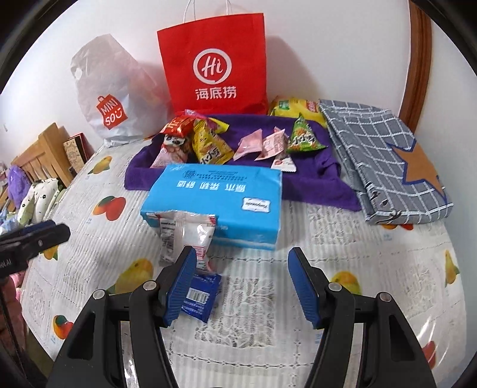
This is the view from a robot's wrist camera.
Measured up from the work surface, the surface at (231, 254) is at 0.0 inches.
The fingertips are 2.9 inches off the work surface.
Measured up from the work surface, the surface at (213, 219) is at 2.3 inches.
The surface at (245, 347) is 0.0 inches above the work surface.
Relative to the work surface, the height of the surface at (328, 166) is 1.4 inches.
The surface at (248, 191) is 2.3 inches above the work surface.
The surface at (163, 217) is 2.1 inches above the work surface.
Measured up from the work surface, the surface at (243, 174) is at 2.4 inches.
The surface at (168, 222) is 2.0 inches above the work surface.
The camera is 7.7 inches above the work surface.
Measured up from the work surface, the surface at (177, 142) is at 2.2 inches.
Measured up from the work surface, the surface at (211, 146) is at 1.7 inches.
